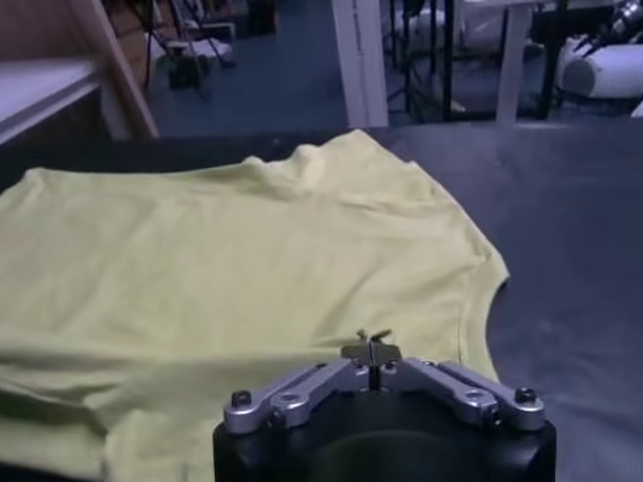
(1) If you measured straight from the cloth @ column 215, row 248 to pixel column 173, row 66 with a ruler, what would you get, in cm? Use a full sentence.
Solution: A string stretched from the cloth @ column 215, row 248 to pixel column 173, row 66 would measure 391.0 cm.
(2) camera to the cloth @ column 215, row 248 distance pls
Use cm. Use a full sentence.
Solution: Seen from the camera, the cloth @ column 215, row 248 lies at a depth of 41.2 cm.
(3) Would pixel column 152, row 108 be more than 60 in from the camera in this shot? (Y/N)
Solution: Y
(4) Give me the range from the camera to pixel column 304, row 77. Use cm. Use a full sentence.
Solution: Measured from the camera, pixel column 304, row 77 is 347.6 cm away.
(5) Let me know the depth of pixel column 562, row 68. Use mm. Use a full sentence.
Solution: The range from the camera to pixel column 562, row 68 is 2375 mm.
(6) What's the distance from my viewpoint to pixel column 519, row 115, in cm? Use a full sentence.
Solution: In this image, the depth of pixel column 519, row 115 is roughly 229.5 cm.
